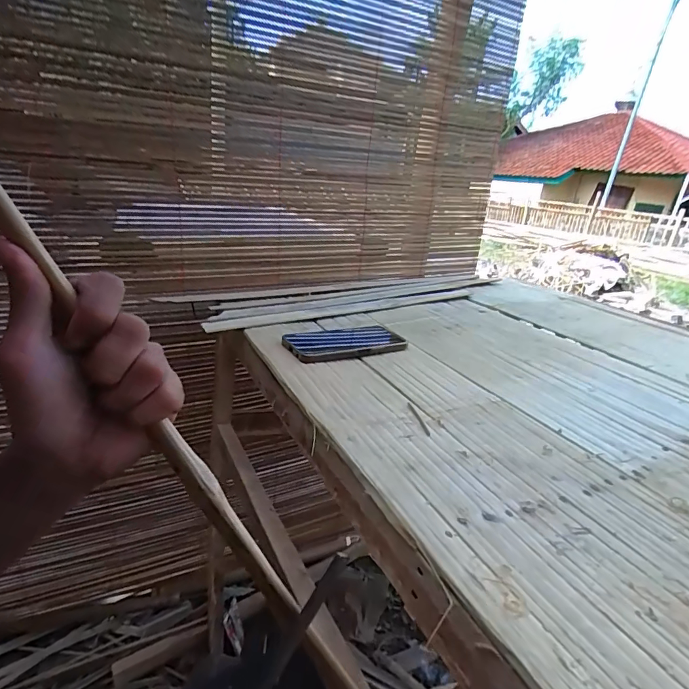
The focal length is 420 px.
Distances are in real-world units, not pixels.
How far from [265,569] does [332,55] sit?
759mm

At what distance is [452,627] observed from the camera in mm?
247

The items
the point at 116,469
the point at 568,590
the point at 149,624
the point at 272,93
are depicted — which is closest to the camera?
the point at 116,469

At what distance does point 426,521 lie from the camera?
0.290 m

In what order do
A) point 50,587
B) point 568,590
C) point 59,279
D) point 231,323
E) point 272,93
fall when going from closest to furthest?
point 59,279 → point 568,590 → point 231,323 → point 272,93 → point 50,587

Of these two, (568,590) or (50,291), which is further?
(568,590)

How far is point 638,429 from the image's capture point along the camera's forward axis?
1.439 ft

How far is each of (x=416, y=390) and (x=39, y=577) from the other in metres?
0.911

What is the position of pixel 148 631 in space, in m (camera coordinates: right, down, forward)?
(-0.451, 0.661, 0.965)

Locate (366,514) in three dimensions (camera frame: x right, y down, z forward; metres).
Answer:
(0.017, 0.136, 0.333)

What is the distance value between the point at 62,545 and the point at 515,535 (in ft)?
3.112

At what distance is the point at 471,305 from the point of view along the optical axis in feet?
2.741

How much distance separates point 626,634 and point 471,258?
893 millimetres

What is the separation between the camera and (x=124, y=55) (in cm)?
59.0

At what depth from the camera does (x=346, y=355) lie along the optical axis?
555mm

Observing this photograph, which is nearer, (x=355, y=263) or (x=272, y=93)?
(x=272, y=93)

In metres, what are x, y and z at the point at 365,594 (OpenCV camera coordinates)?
(0.059, 0.690, 1.155)

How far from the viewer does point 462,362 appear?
0.575 m

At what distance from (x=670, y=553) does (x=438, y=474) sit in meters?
0.161

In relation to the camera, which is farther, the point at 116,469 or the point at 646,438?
the point at 646,438

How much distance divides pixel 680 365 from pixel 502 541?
48.9 cm

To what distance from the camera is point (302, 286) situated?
32.98 inches

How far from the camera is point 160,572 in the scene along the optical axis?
0.987 meters
